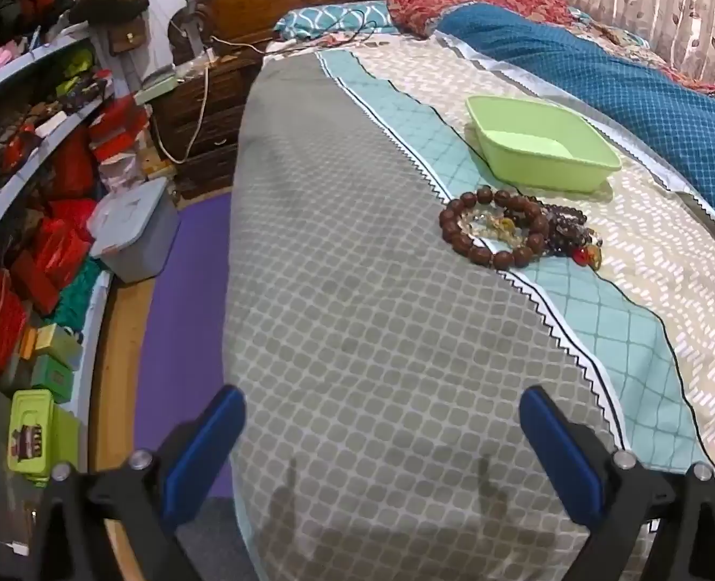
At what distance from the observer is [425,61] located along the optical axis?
2.138ft

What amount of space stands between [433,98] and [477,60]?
14.71 inches

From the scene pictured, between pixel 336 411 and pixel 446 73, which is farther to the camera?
pixel 446 73

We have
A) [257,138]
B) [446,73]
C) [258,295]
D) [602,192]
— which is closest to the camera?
[258,295]

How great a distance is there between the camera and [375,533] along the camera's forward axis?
142mm

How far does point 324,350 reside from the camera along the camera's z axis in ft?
0.68

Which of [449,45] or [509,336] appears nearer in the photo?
[509,336]

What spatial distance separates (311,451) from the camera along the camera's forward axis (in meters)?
0.17

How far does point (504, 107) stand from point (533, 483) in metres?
0.44

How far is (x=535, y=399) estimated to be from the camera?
0.295 feet

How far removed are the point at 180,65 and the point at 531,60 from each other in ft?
4.16

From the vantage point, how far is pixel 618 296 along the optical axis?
0.675ft

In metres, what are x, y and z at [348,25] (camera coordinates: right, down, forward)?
(-0.056, -1.012, 0.967)

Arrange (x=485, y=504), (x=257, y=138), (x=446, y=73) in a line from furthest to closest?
1. (x=446, y=73)
2. (x=257, y=138)
3. (x=485, y=504)

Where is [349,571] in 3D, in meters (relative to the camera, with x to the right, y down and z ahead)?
(-0.007, 0.150, 0.130)

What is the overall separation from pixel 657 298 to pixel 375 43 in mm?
1033

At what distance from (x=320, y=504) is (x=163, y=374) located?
2.802 feet

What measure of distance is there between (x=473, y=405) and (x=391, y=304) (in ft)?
0.28

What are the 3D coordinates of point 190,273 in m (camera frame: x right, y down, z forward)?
(-0.577, -0.063, 1.036)

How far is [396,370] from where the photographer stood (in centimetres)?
19.5

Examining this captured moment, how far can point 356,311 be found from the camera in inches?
8.75

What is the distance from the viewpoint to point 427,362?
19.5 cm

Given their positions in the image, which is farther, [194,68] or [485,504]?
[194,68]
